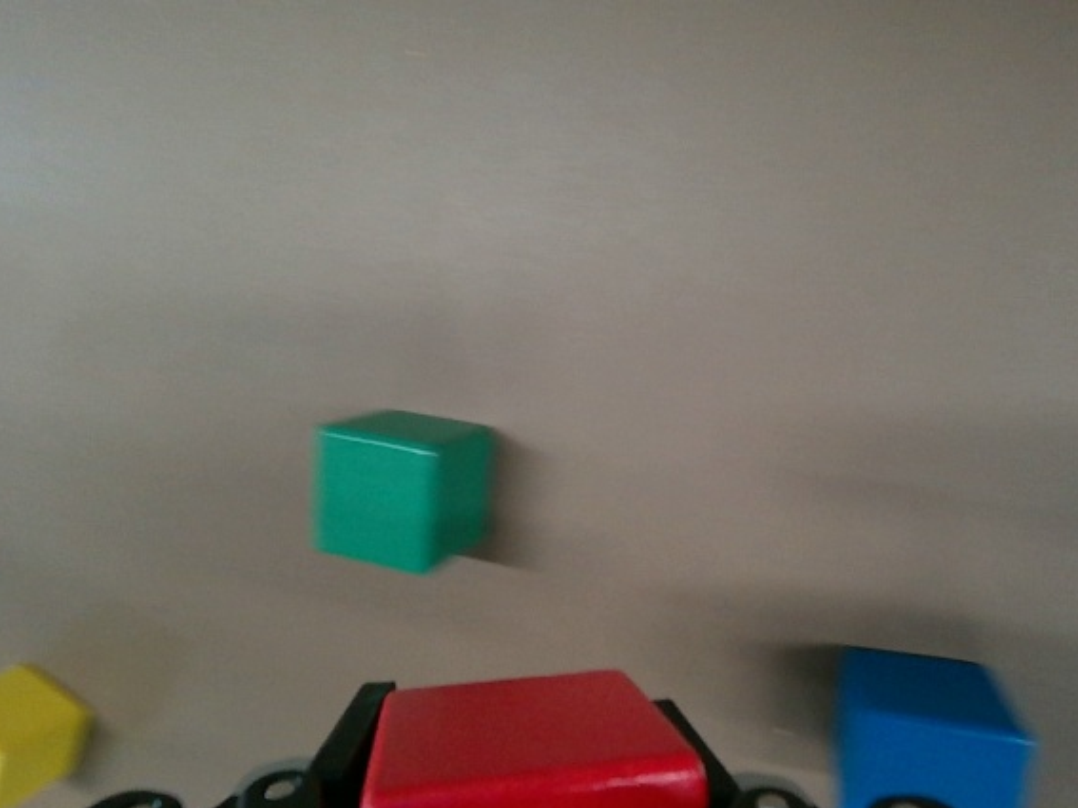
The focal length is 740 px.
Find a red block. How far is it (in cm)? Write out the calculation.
Pixel: (527, 793)
Edge pixels: (364, 791), (706, 791)
Apparent span = 706 - 364 = 342 px
Actual span ~ 5.2 cm
Distance = focal length * actual span / apparent span = 740 * 5.2 / 342 = 11.3 cm
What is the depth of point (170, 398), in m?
0.346
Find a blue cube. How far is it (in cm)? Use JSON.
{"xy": [928, 731], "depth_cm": 22.5}
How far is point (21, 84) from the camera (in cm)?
33.9
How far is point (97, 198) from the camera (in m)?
0.338
